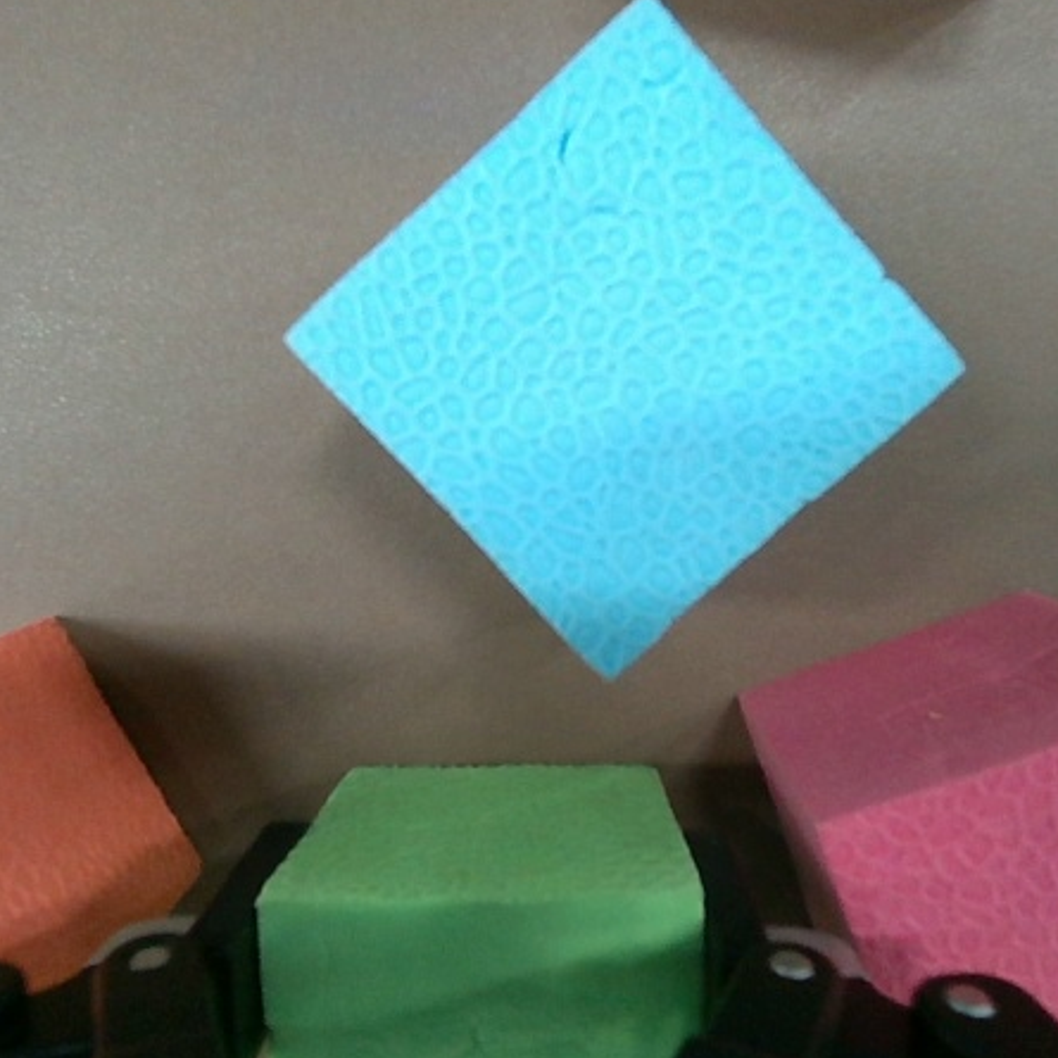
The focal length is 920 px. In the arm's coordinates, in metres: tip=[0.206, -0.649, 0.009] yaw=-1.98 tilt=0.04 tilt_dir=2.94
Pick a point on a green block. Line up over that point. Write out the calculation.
Green block: pixel (479, 909)
Going straight down, the gripper lands at: (496, 898)
Gap right in the image ≈ 0.001 m
Gap up in the image ≈ 0.019 m
Image right, in the arm's axes = (cos(yaw), sin(yaw)) = (cos(-1.98), sin(-1.98)) = (-0.398, -0.917)
Image up, in the arm's axes = (-sin(yaw), cos(yaw)) = (0.917, -0.398)
Move = gap right * image right + gap up * image up = 0.001 * (-0.398, -0.917) + 0.019 * (0.917, -0.398) = (0.017, -0.008) m
Goal = tip + move = (0.206, -0.649) + (0.017, -0.008) = (0.223, -0.657) m
Distance to move = sqrt(0.017^2 + (-0.008)^2) = 0.019 m
Lined up to begin with (within 0.02 m)? 0.019 < 0.02, so yes
